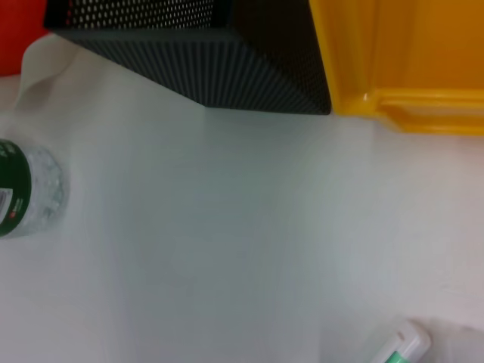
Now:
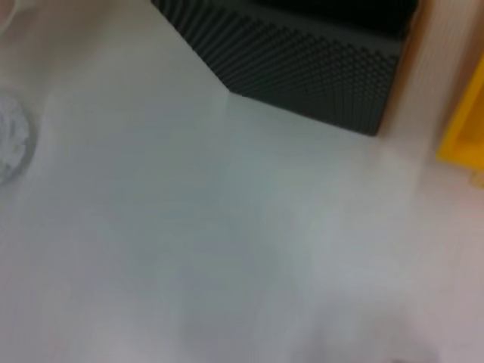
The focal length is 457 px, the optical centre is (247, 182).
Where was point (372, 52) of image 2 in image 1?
[230, 44]
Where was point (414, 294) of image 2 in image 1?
[390, 247]
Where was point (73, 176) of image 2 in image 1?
[100, 206]
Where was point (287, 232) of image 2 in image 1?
[273, 215]
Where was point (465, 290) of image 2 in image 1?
[435, 234]
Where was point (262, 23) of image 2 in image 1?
[155, 44]
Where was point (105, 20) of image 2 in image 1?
[103, 74]
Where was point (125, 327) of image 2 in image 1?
[159, 324]
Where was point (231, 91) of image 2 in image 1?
[207, 107]
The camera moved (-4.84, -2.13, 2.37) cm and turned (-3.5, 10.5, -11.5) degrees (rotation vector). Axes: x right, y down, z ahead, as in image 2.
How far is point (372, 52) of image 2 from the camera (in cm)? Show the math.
In image 1: (230, 44)
Lens distortion: small
Corrected for the turn = (230, 44) rotated by (3.5, -10.5, 11.5) degrees = (176, 1)
Disparity in x = 176 - 372 = -196 px
Pixels from centre = 176 - 247 = -71 px
Depth = (focal length × move right - pixels from centre × move ahead) / disparity = (457 × (-4.84) - (-71) × 2.37) / (-196) = (-2211.88 - (-168.27)) / (-196) = -2043.61 / (-196) = 10.4 cm
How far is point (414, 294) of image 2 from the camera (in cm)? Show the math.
In image 1: (390, 247)
Lens distortion: small
Corrected for the turn = (390, 247) rotated by (3.5, -10.5, 11.5) degrees = (290, 235)
Disparity in x = 290 - 414 = -124 px
Pixels from centre = 290 - 247 = 43 px
Depth = (focal length × move right - pixels from centre × move ahead) / disparity = (457 × (-4.84) - 43 × 2.37) / (-124) = (-2211.88 - 101.91) / (-124) = -2313.79 / (-124) = 18.7 cm
